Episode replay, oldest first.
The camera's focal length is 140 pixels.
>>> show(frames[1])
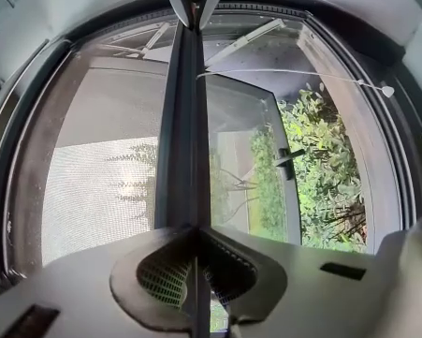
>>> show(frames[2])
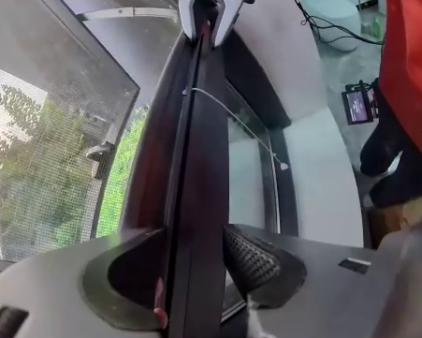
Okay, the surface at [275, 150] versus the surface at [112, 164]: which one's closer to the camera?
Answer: The surface at [112, 164].
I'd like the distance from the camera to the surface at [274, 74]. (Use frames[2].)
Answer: Approximately 491mm.
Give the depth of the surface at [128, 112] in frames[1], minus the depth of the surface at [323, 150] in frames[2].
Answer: -262mm.
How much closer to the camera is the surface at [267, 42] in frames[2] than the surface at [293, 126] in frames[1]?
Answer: 232mm.
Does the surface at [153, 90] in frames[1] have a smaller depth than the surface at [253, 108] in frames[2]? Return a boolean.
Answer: True
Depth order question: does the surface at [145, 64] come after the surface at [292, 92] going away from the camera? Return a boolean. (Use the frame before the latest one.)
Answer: False
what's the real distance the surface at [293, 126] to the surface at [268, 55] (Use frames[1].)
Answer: Approximately 335mm.
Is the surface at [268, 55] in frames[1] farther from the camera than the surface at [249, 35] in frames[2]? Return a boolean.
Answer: True
